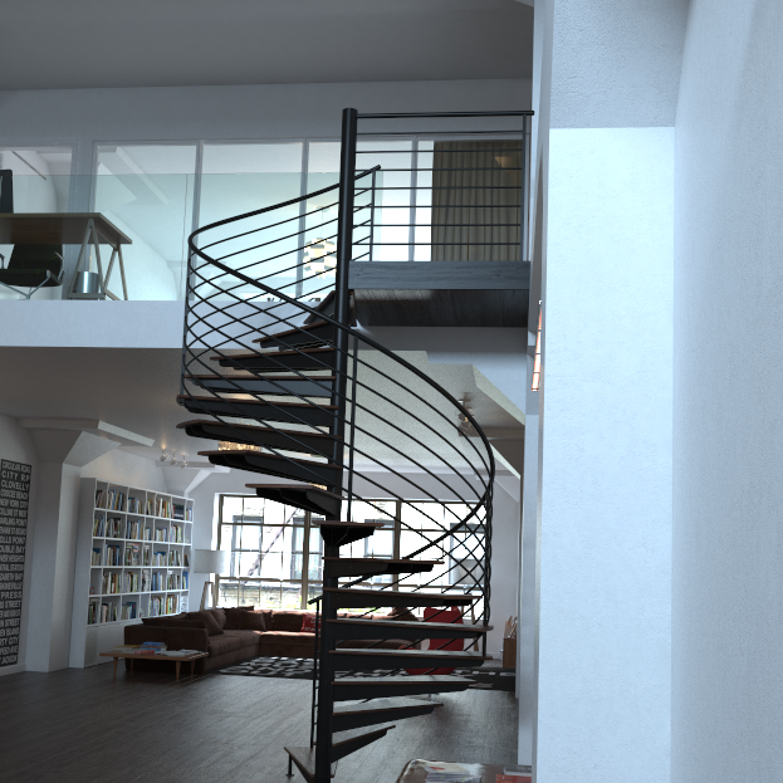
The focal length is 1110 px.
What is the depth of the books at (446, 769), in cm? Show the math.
Opposite edges: (423, 767), (468, 769)
Physical size ≈ 21.7 cm
Size in the image = sqrt((468 - 423)^2 + (769 - 767)^2) = 45 px
Depth = focal length * physical size / size in the image = 1110 * 21.7 / 45 = 535.3 cm
